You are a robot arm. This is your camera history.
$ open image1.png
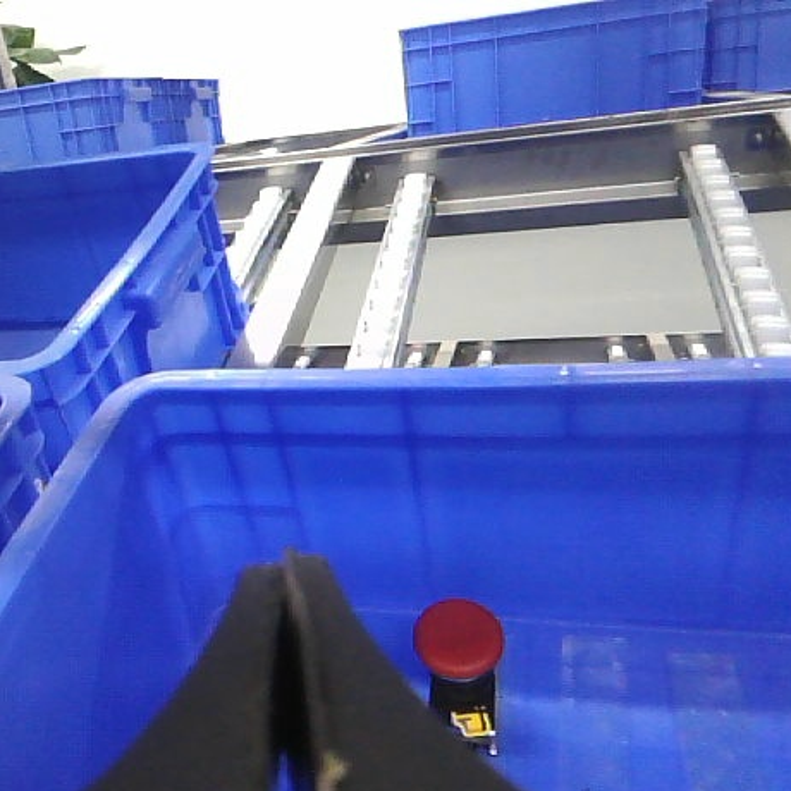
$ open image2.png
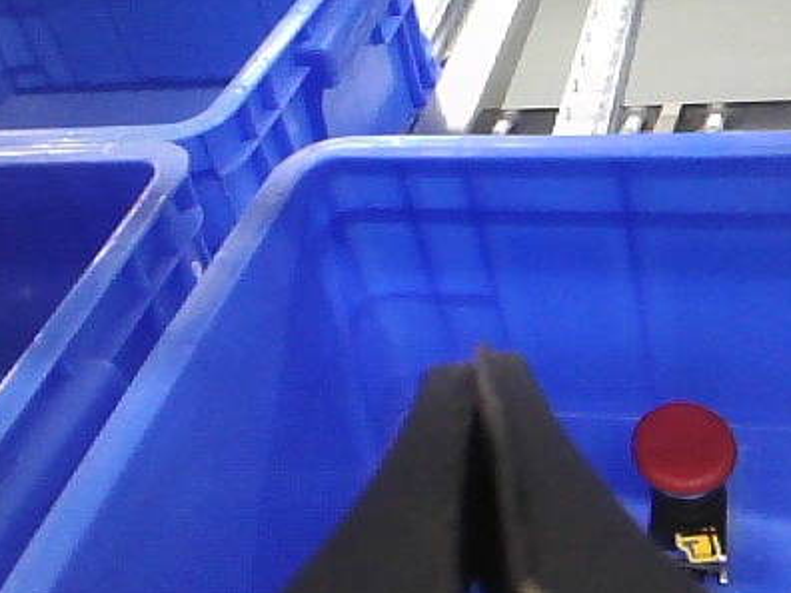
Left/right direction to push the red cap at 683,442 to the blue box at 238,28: left.
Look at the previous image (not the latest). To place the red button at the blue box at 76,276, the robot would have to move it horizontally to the left in the image.
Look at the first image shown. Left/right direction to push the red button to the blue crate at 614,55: right.
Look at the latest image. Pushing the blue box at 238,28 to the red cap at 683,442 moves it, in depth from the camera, closer
